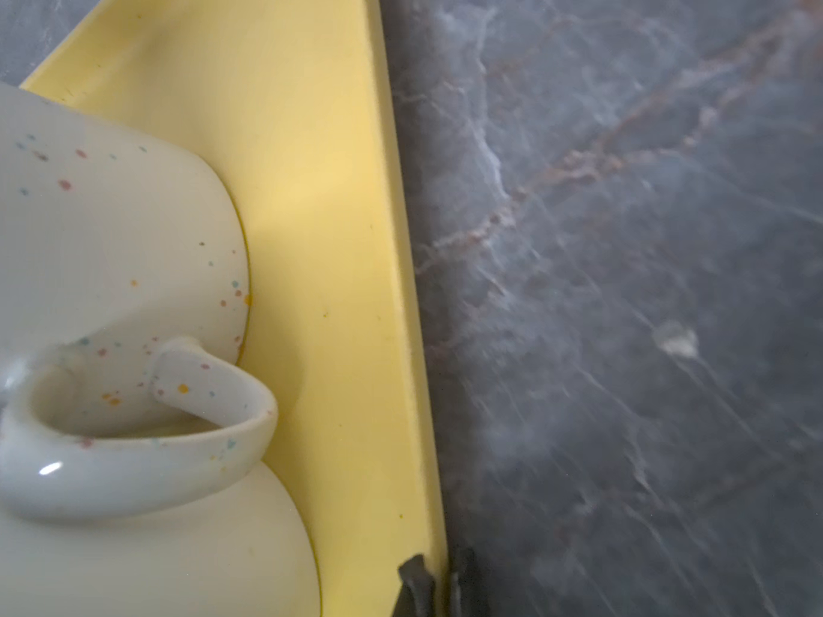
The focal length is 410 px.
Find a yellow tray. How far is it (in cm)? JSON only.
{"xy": [259, 81], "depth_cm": 11.2}
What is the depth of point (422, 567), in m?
0.093
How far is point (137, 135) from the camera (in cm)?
10.5
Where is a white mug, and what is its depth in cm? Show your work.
Position in the image: (51, 273)
Edge pixels: (64, 108), (64, 519)
Apparent size = 519 − 108 = 411 px
Actual size ≈ 8.3 cm
Depth = focal length × actual size ÷ apparent size = 410 × 8.3 ÷ 411 = 8.3 cm
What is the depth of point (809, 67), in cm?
6.6
